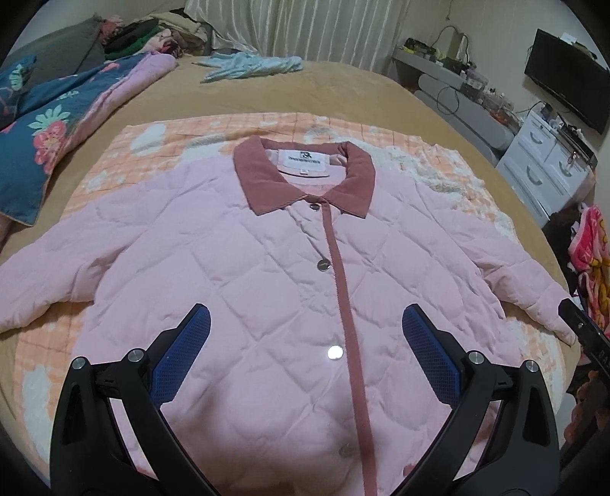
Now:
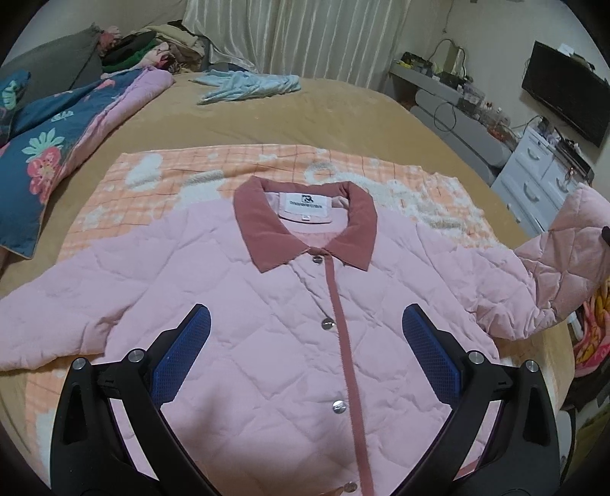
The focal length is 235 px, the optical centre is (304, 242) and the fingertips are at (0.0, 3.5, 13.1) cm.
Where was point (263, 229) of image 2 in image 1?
[261, 177]
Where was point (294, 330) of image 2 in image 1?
[288, 270]
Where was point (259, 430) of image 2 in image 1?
[246, 373]
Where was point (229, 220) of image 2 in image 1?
[229, 171]
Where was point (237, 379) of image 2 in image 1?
[226, 317]
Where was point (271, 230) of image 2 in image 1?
[269, 179]
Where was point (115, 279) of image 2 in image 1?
[113, 226]
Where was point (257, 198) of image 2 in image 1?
[257, 151]
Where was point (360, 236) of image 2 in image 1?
[358, 187]
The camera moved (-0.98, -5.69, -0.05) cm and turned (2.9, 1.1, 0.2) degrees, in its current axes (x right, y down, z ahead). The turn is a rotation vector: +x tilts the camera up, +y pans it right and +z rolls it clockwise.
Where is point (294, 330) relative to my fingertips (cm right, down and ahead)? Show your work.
Same point in image 1: (288, 270)
Lens distortion: too large to triangulate
Estimated depth ≈ 25.2 cm
Right of the camera ≈ -1.1 cm
Down from the camera ≈ 9.9 cm
From the fingertips = (right, down, depth) - fingertips = (-1.1, 9.9, 25.2) - (0.0, 3.5, 13.1) = (-1.1, 6.4, 12.1) cm
If I closed now, would that point be between the fingertips? no
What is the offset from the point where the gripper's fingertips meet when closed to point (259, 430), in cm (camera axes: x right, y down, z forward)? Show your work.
Same point in image 1: (246, 373)
Lens distortion: too large to triangulate
Estimated depth ≈ 16.6 cm
Right of the camera ≈ -4.3 cm
Down from the camera ≈ 17.7 cm
From the fingertips = (right, down, depth) - fingertips = (-4.3, 17.7, 16.6) - (0.0, 3.5, 13.1) = (-4.3, 14.2, 3.5) cm
If I closed now, would that point be between the fingertips? no
